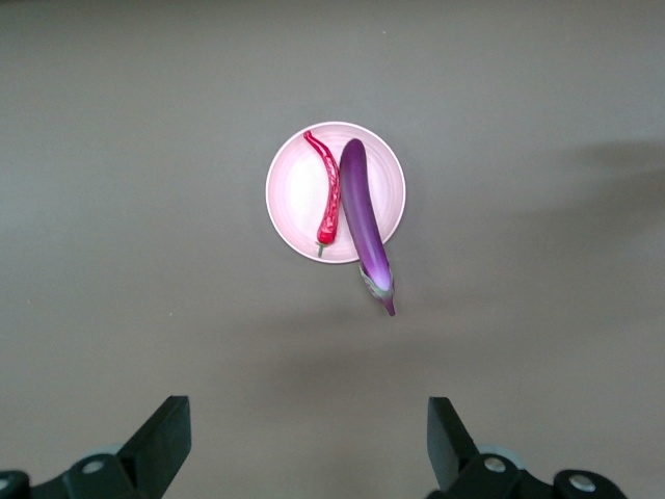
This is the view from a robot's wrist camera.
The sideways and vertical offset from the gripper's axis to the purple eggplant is 1in to the right and 4in up.
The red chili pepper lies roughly 17in from the fingertips.
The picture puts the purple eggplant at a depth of 21in.
